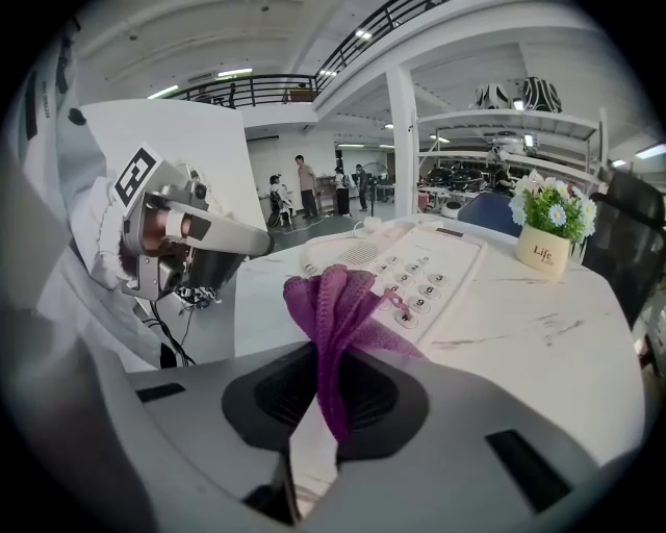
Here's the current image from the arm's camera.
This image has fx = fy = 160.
distance camera the purple cloth seen at column 338, row 301
~10.0 cm
How far does the camera sit from the surface at column 305, row 181?
~372.5 cm
Which of the surface at column 291, row 250 or the surface at column 435, row 286 is the shorter distance from the camera?
the surface at column 435, row 286
Determine whether the surface at column 205, row 302 or the surface at column 286, row 132 is closer to the camera.
the surface at column 205, row 302
Report the depth value at the surface at column 255, row 135.
~314.3 cm
